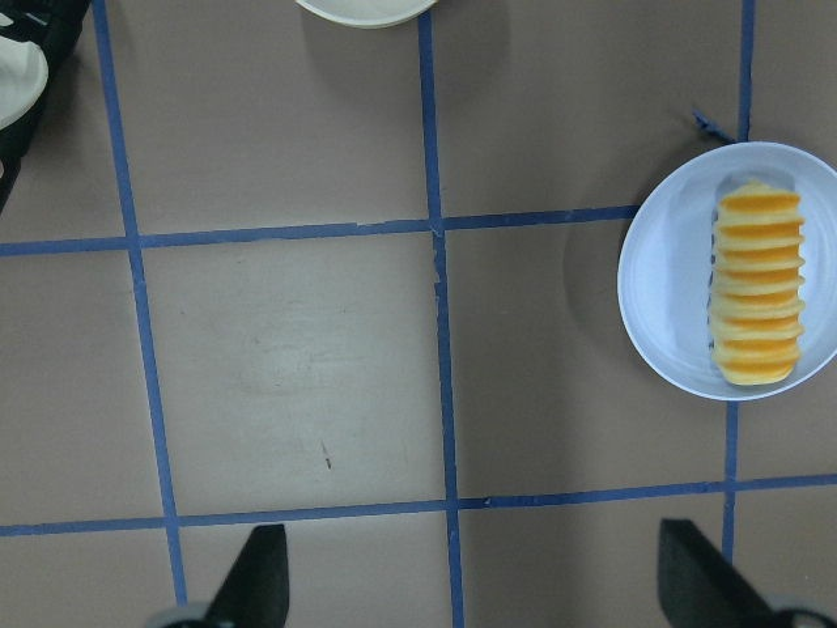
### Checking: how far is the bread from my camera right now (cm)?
44.6 centimetres.

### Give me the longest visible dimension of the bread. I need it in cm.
15.5 centimetres.

